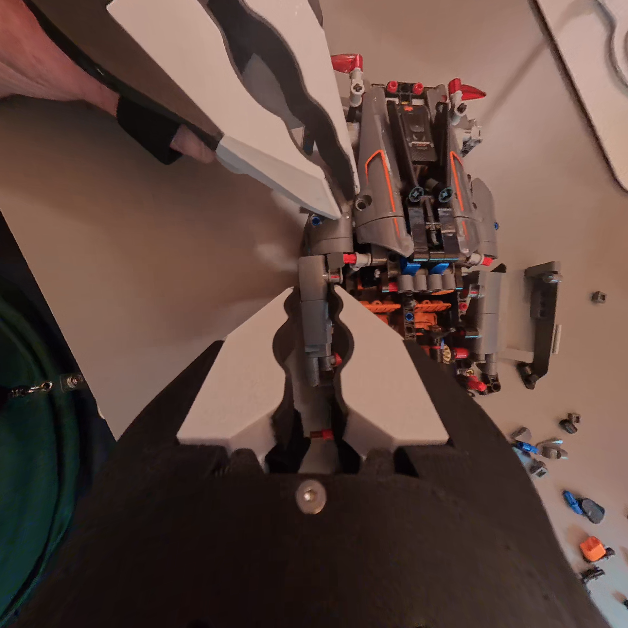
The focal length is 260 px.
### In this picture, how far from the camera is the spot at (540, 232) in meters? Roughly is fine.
0.22 metres

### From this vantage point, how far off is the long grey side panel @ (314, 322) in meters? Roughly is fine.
0.14 metres

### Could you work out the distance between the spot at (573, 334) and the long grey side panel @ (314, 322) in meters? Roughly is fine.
0.22 metres

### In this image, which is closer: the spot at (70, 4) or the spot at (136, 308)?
The spot at (70, 4)

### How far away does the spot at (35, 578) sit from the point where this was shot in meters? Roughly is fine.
0.19 metres

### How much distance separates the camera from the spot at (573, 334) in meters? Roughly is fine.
0.22 metres

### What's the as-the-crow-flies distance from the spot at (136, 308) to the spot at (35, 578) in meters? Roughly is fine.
0.21 metres

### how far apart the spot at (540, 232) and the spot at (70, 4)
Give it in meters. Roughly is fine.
0.29 metres

